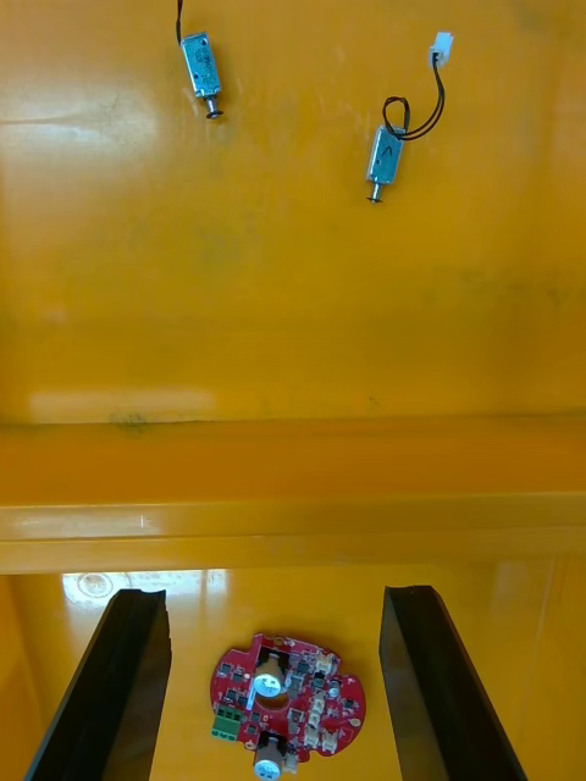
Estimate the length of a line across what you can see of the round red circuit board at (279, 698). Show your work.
Real span ≈ 8.8 cm
Opposite edges: (228, 651), (337, 752)
Span in the image = √((337 - 228)² + (752 - 651)²) = 149 px
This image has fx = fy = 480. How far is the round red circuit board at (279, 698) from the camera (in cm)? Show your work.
Distance = focal length · real span / span in the image = 480 · 8.8 / 149 = 28.3 cm
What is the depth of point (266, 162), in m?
0.199
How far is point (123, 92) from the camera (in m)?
0.189
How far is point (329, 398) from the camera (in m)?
0.231
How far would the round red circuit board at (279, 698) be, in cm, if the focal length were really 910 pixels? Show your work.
Distance = focal length · real span / span in the image = 910 · 8.8 / 149 = 53.7 cm
